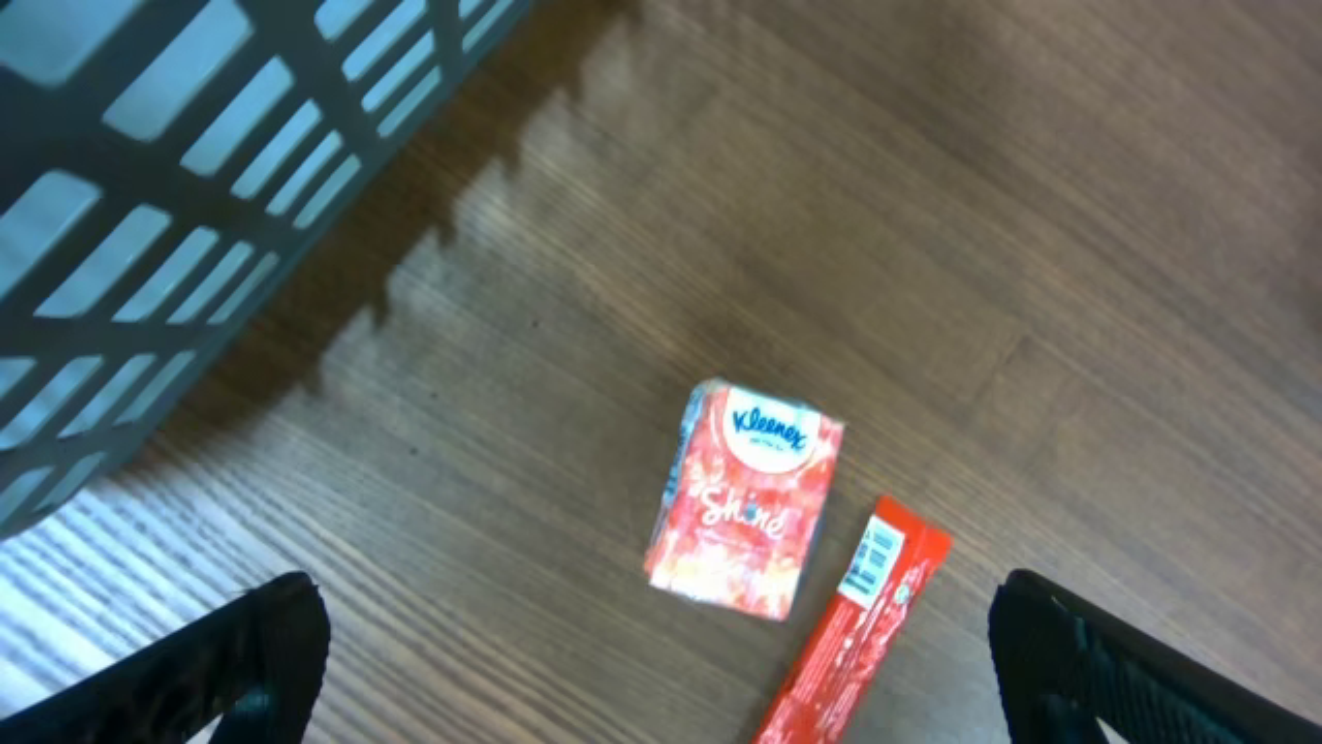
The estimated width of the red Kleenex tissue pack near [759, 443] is 5.4 centimetres.
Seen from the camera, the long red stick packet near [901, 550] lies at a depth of 27.0 centimetres.
